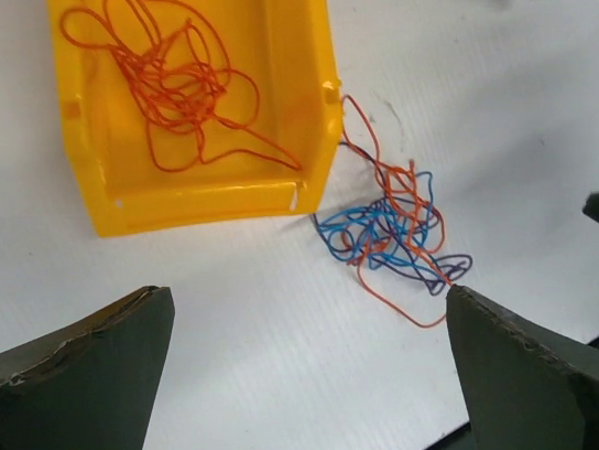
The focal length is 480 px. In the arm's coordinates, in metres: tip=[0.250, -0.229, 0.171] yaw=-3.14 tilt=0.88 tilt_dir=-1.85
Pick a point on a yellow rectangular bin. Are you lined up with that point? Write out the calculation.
Yellow rectangular bin: at (197, 82)
Spot straight below the gripper: (231, 258)
Error right in the picture: about -0.021 m
Error up in the picture: about 0.102 m
Picture right, in the arm's axes = (cos(yaw), sin(yaw)) = (cos(-3.14), sin(-3.14)) = (-1.000, -0.002)
Picture up, in the arm's axes = (-sin(yaw), cos(yaw)) = (0.002, -1.000)
Move = error right * picture right + error up * picture up = -0.021 * (-1.000, -0.002) + 0.102 * (0.002, -1.000) = (0.021, -0.102) m
Target = tip + move = (0.250, -0.229) + (0.021, -0.102) = (0.271, -0.331) m
Length of the move = sqrt(0.021^2 + (-0.102)^2) = 0.104 m
Lined up (within 0.02 m)? 0.104 >= 0.02, so no
